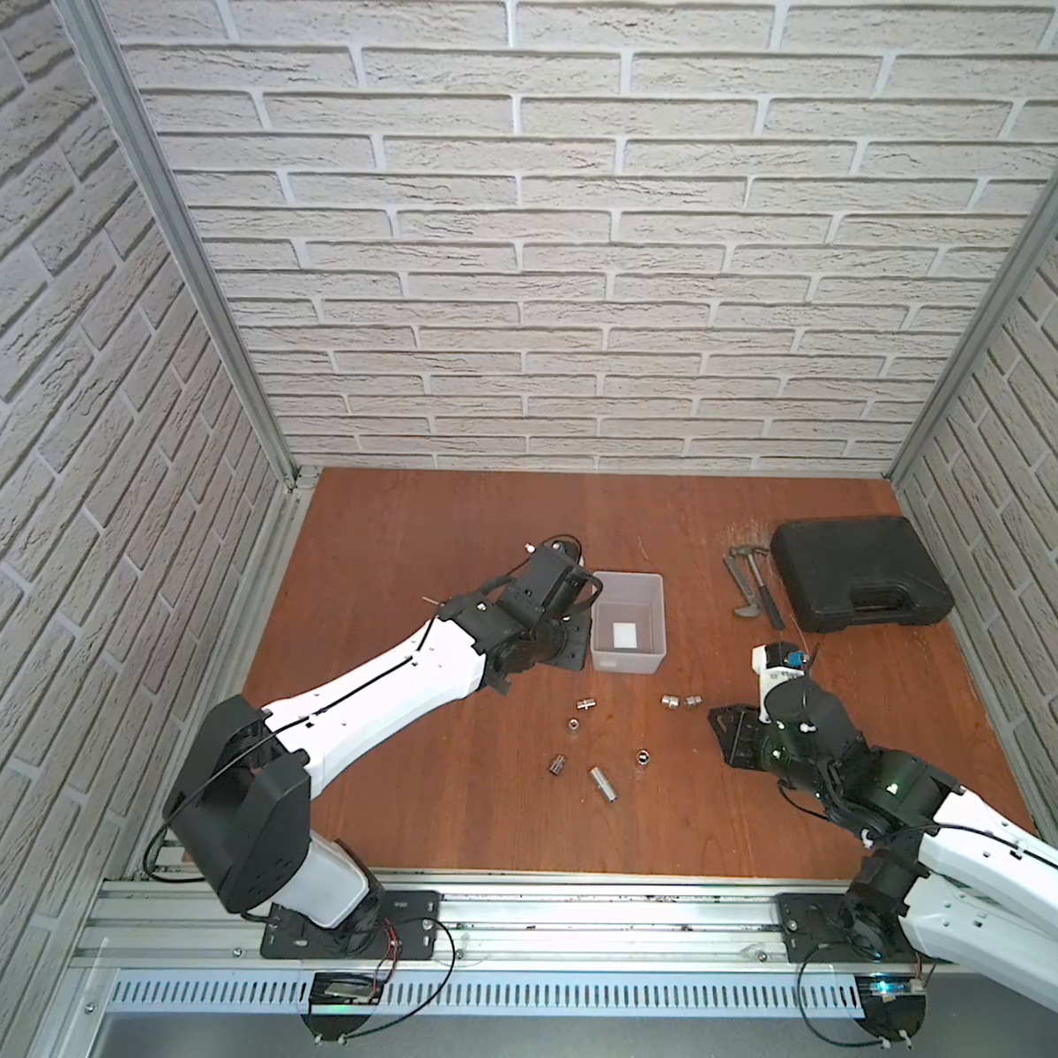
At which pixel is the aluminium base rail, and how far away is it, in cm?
(618, 948), 74.3 cm
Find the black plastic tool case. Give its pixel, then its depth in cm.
(841, 573), 101.5 cm
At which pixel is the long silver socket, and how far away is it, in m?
(599, 778), 0.860 m
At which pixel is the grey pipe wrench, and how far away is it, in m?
(736, 562), 1.100 m
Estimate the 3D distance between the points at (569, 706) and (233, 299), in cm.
80.9
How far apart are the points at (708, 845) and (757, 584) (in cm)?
42.5
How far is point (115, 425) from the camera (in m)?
0.781
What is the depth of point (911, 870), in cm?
66.4
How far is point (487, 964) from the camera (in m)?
0.734
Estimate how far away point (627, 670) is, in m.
0.965
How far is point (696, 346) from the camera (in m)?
1.059
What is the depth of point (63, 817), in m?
0.713
